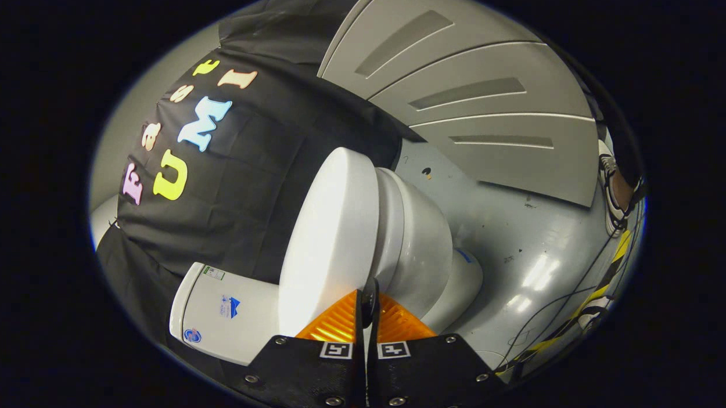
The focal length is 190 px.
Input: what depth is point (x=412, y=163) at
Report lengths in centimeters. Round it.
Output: 81
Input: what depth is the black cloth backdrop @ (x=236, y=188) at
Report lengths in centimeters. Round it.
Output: 83
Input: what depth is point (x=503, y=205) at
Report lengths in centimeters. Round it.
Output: 39
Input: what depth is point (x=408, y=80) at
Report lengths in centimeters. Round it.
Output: 20
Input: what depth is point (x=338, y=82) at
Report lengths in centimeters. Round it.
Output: 27
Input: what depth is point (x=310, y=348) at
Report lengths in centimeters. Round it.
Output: 6
